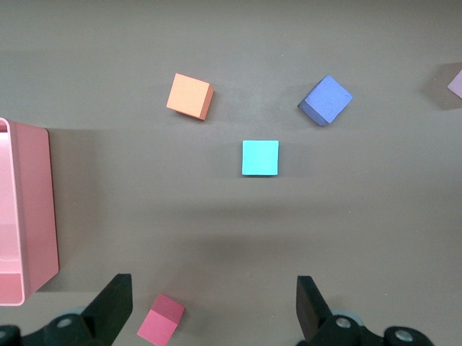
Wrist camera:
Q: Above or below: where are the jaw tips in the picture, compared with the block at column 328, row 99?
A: below
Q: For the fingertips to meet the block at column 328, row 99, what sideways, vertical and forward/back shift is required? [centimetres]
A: right: 17, up: 16, forward: 32
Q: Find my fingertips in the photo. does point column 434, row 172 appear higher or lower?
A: higher
